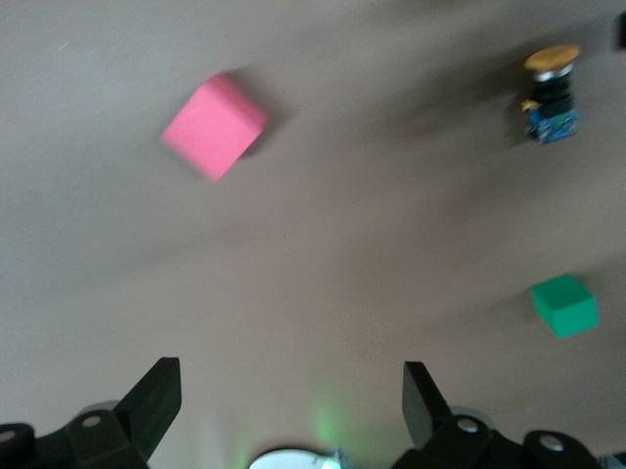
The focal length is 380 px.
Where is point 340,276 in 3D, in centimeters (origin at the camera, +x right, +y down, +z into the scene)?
(3.0, 4.6, 46.6)

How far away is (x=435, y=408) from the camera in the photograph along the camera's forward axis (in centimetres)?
11.6

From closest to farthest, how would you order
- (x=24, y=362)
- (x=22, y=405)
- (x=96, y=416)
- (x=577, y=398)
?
(x=96, y=416)
(x=24, y=362)
(x=22, y=405)
(x=577, y=398)

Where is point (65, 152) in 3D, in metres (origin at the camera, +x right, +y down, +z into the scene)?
(-0.252, -0.086, 0.377)

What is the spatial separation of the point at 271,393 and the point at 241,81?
0.438m

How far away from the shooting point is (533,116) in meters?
0.361

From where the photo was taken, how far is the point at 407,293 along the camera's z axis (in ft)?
1.588

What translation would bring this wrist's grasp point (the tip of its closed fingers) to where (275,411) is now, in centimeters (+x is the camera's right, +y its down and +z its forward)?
(-5.4, 21.0, 42.8)

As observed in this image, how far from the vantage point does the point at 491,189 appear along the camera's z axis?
41.6cm

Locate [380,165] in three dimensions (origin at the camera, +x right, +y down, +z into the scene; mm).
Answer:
(67, -77, 397)

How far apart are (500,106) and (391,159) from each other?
11.6 cm

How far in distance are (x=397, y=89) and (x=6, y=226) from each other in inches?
17.40

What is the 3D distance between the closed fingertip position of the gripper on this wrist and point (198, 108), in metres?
0.235

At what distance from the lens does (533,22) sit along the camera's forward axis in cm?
33.7

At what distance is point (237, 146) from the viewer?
321 millimetres

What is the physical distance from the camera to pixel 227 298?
0.476 meters

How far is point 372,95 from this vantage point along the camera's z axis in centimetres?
36.1

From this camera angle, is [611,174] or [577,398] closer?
[611,174]

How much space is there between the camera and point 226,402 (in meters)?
0.576

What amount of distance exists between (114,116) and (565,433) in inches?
32.62

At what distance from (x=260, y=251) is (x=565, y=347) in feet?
1.517

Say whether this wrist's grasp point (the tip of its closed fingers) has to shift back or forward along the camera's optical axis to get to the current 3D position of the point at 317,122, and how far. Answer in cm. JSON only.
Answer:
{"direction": "forward", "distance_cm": 20.7}

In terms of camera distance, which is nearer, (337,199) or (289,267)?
(337,199)

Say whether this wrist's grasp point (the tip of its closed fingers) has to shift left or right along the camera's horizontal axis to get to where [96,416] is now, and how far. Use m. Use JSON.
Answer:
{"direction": "left", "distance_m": 0.050}

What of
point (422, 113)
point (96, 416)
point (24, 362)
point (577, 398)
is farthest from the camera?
point (577, 398)

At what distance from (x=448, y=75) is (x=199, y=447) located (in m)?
0.657

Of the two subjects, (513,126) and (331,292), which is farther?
(331,292)
